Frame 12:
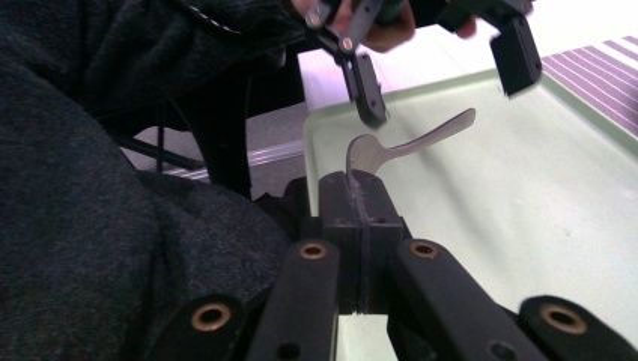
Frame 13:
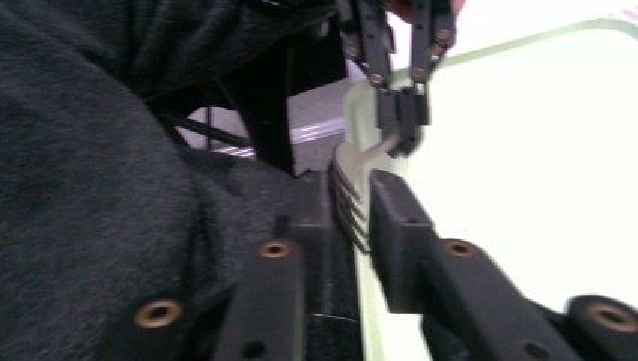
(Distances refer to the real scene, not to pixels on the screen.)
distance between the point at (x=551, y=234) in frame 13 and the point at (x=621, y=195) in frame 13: 5cm
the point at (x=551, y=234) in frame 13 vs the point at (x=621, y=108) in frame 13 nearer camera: the point at (x=551, y=234) in frame 13
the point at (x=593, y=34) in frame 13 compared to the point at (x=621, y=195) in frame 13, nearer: the point at (x=621, y=195) in frame 13
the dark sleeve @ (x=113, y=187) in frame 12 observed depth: 20cm
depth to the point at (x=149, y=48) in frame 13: 29cm
